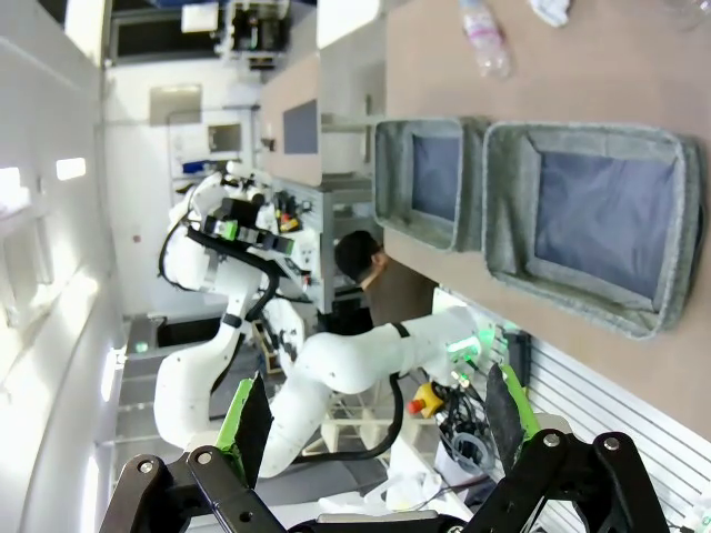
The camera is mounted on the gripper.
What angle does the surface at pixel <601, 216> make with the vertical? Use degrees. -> roughly 88°
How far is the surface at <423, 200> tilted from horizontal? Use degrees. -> roughly 2°
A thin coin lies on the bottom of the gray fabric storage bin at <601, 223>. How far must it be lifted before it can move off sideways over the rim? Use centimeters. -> roughly 7.7 cm
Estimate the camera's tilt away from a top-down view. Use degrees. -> roughly 68°
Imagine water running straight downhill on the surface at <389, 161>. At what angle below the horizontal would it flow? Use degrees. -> roughly 90°
